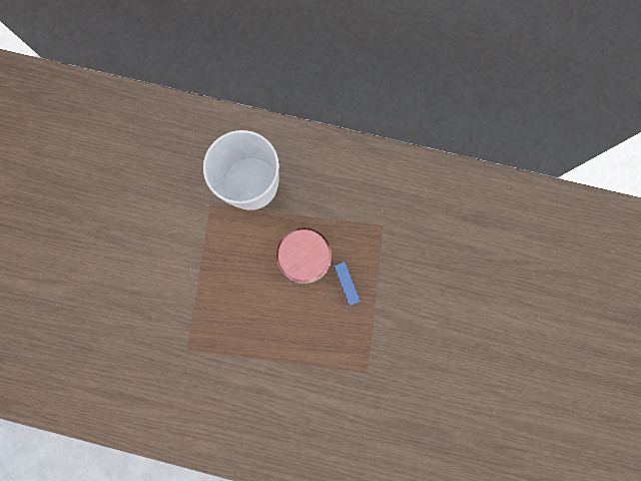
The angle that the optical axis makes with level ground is 82°.
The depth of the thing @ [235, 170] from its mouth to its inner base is 3.4 in.
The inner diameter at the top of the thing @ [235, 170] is 4.0 in.
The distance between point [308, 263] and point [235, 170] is 7.8 in.
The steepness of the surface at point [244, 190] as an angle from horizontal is 0°.
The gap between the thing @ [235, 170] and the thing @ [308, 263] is 2.3 in.
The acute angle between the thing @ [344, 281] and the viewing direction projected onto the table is 19°.
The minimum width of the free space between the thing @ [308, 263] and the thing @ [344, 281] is 0.3 in.
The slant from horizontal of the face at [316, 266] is 0°.
